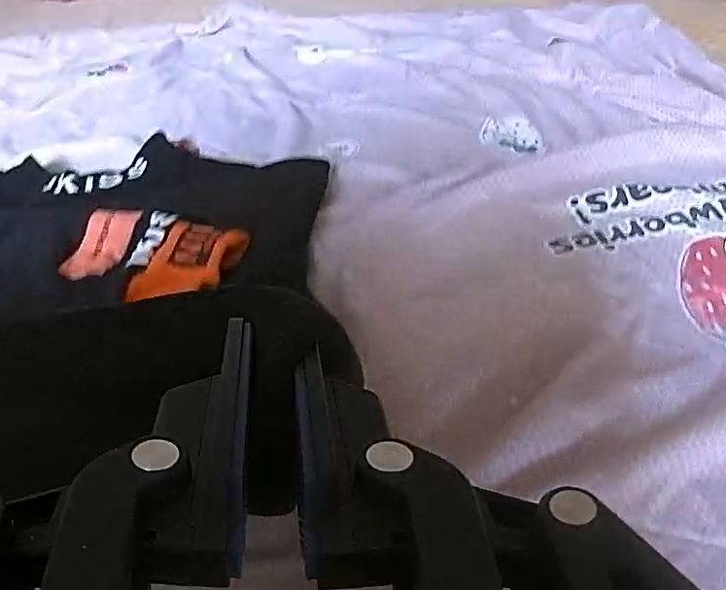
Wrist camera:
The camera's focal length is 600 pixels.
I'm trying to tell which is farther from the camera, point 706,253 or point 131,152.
point 131,152
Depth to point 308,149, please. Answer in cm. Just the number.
49.6
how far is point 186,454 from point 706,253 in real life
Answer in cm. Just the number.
38.3
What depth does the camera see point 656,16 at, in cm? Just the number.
64.8
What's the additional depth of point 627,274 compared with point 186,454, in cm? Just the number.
27.2
